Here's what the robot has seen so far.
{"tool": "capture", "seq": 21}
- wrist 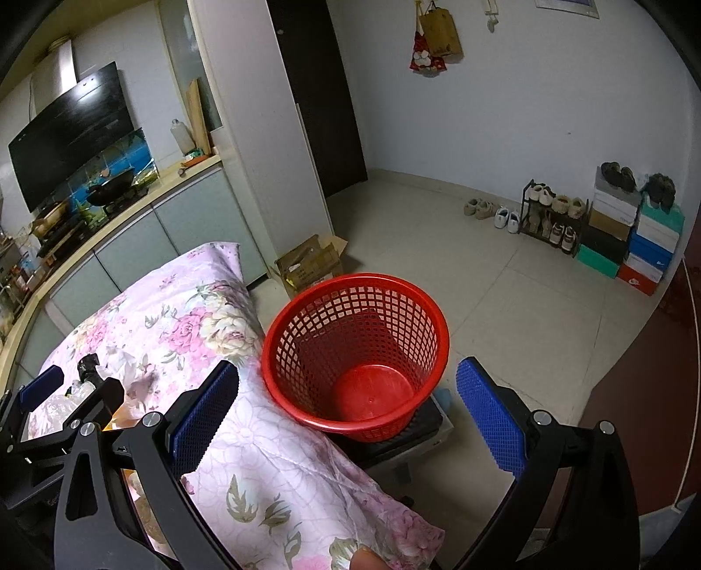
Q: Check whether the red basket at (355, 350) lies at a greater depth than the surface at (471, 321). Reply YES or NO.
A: NO
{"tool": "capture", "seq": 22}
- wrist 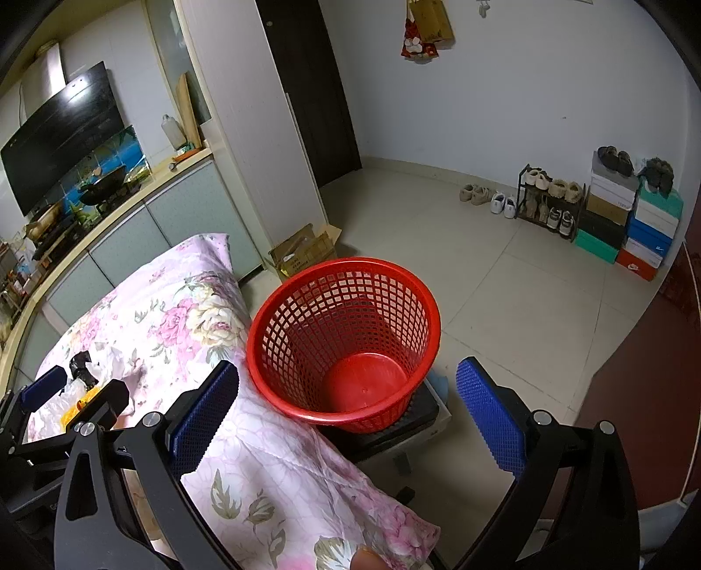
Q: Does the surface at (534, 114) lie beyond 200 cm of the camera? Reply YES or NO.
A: NO
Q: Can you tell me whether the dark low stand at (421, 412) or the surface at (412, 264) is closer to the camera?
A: The dark low stand at (421, 412)
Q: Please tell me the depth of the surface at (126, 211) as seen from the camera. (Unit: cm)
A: 85.0 cm
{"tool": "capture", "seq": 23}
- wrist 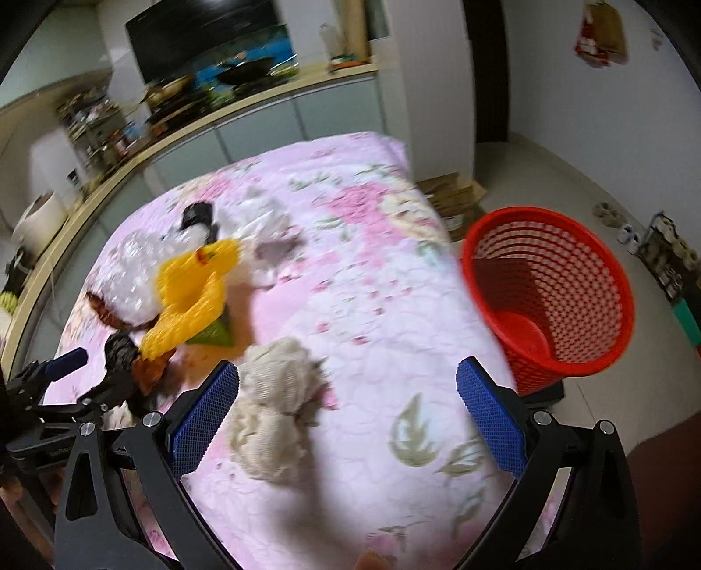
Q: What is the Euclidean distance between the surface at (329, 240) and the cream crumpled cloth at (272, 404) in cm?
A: 17.1 cm
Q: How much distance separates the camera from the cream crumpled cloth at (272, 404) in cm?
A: 13.3 cm
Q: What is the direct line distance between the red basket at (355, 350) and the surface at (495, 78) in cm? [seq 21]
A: 171.0 cm
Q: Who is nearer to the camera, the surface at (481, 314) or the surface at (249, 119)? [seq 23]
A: The surface at (481, 314)
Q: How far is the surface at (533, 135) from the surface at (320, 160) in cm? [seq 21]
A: 163.8 cm
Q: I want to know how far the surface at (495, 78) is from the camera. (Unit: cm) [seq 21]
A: 105.3 cm
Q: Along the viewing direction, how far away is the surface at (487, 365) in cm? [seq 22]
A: 84.0 cm
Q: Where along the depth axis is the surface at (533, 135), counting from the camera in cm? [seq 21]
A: 112.8 cm
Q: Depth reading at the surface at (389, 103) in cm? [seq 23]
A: 95.2 cm
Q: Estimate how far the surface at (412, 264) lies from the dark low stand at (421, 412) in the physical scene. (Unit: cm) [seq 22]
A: 99.1 cm
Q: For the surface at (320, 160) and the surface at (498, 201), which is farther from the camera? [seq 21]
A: The surface at (320, 160)
